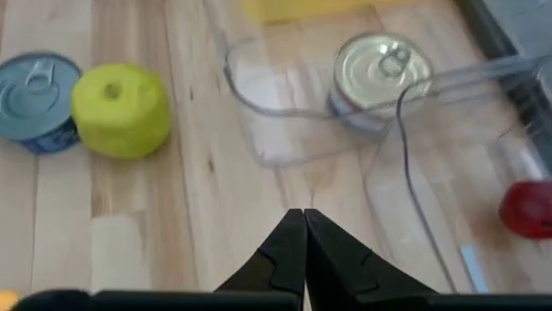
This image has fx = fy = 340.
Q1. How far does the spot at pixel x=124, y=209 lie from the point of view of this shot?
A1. The spot at pixel x=124, y=209 sits about 28.1 centimetres away.

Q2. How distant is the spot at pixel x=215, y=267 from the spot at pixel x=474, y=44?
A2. Somewhere around 34.9 centimetres.

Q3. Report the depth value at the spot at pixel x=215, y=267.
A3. About 26.6 centimetres.

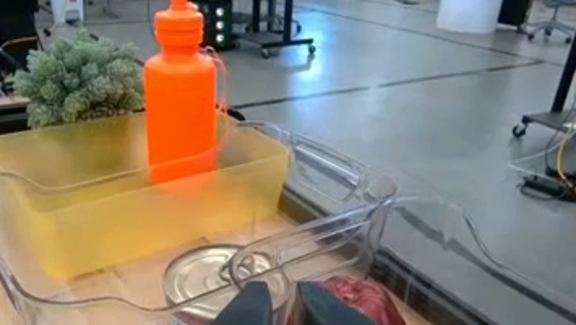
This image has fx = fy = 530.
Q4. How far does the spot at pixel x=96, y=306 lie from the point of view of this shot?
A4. The spot at pixel x=96, y=306 sits about 38.4 centimetres away.

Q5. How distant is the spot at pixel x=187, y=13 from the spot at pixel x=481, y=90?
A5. Somewhere around 421.9 centimetres.

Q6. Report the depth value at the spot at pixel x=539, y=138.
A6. About 344.0 centimetres.

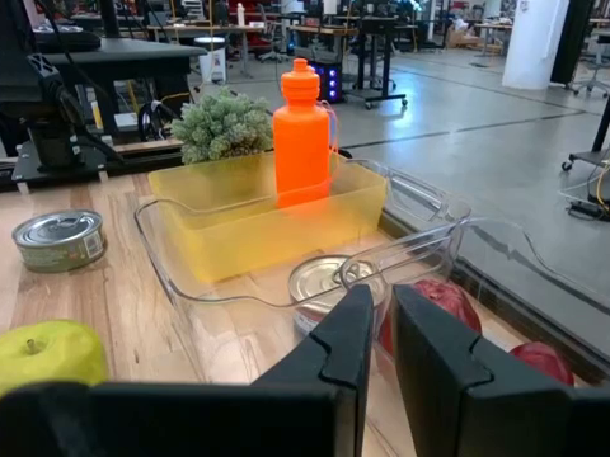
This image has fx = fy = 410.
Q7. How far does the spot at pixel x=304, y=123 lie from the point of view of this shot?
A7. The spot at pixel x=304, y=123 sits about 51.1 centimetres away.

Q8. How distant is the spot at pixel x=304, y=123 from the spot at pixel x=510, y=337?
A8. Somewhere around 33.1 centimetres.

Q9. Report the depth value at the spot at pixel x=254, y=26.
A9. About 541.4 centimetres.

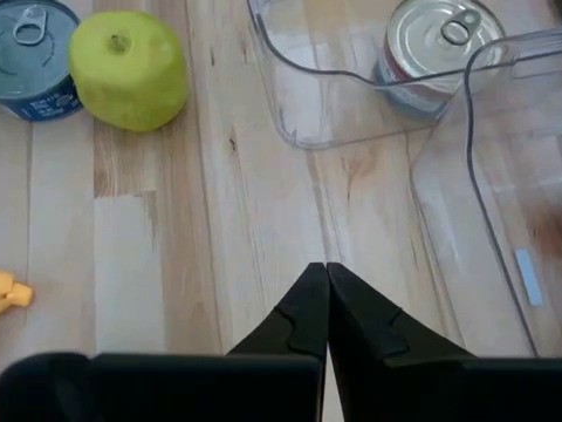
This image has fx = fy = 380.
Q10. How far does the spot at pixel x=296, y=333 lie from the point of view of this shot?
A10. The spot at pixel x=296, y=333 sits about 6.5 centimetres away.

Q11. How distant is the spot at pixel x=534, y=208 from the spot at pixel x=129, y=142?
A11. Somewhere around 30.7 centimetres.

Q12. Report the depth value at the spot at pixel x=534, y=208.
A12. About 27.8 centimetres.

